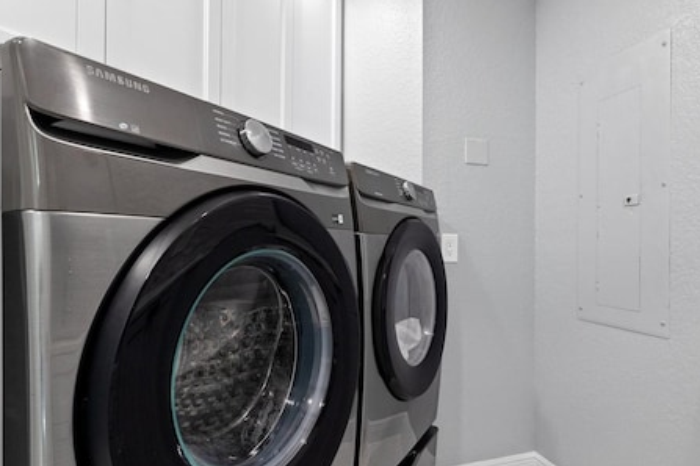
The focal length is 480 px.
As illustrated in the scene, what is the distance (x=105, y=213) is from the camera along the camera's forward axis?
627 millimetres

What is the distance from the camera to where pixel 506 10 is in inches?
83.4

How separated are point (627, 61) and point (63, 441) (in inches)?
74.6

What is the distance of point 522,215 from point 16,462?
6.41 ft

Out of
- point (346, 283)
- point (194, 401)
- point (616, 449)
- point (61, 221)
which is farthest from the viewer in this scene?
point (616, 449)

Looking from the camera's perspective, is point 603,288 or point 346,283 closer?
point 346,283

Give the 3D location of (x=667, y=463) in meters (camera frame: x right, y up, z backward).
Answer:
(1.02, -0.74, -1.43)

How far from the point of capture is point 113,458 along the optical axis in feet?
1.98

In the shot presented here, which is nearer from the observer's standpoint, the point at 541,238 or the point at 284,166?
the point at 284,166

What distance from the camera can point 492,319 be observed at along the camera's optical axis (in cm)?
205

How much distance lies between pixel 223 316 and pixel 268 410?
0.78 ft

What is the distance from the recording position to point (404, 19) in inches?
80.2

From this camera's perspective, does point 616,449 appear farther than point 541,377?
No

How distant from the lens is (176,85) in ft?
4.44

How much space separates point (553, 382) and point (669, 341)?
619 mm

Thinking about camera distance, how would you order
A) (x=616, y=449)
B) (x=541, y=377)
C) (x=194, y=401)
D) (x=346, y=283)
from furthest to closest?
1. (x=541, y=377)
2. (x=616, y=449)
3. (x=346, y=283)
4. (x=194, y=401)

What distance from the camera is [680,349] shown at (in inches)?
55.5

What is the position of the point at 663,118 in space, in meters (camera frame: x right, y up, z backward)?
(1.02, 0.37, -1.49)

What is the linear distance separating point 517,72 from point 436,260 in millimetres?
1053

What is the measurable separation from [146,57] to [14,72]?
75 centimetres

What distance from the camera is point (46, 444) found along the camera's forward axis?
572 mm

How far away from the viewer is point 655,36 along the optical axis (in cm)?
153

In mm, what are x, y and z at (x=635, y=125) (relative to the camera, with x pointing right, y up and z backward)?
(989, 370, -1603)
